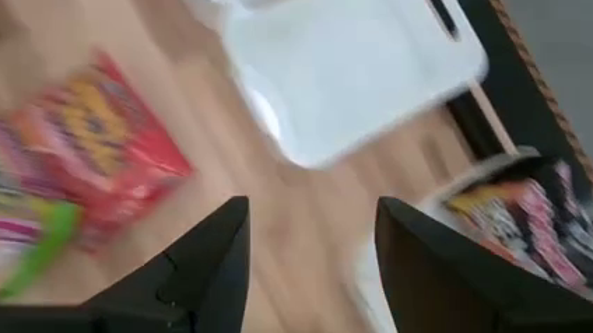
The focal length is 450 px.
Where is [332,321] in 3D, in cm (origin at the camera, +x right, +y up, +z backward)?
(3.1, -13.8, -41.5)

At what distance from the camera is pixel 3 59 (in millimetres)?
370

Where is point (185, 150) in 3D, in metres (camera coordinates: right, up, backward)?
(-0.100, 0.015, -0.400)

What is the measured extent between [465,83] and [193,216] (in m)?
0.26

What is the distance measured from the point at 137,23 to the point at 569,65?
159.8 centimetres

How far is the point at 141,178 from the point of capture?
35.0cm

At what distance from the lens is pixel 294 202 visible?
0.42m

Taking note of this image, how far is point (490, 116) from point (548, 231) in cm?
13.3

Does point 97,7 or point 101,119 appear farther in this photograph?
point 97,7

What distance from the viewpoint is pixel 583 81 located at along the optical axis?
1.57 metres

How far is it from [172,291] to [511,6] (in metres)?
1.75

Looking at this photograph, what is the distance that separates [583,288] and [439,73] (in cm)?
21.0

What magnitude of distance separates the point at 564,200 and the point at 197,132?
0.31 m

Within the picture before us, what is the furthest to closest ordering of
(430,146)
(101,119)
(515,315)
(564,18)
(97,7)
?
(564,18) > (430,146) > (97,7) > (101,119) > (515,315)

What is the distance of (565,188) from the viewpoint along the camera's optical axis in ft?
1.20

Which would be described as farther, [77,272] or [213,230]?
[77,272]

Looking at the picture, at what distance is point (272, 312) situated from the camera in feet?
1.32

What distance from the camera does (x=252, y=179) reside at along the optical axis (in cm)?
41.2

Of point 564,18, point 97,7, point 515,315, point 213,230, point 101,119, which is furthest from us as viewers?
point 564,18

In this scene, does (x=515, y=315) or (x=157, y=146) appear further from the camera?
(x=157, y=146)

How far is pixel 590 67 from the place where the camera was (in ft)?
5.19

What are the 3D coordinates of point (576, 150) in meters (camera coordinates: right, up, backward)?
(0.911, 0.054, -1.512)

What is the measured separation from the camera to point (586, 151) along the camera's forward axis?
1537mm
